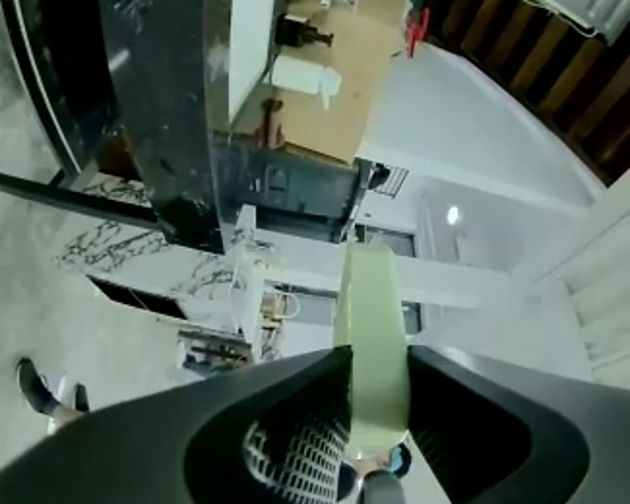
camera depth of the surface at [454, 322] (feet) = 10
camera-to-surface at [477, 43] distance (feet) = 6
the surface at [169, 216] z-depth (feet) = 2
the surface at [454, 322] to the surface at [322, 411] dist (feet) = 12
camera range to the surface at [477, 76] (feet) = 7
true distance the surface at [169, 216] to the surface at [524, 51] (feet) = 8
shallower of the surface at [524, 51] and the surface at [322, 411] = surface at [322, 411]
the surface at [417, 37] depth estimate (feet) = 3
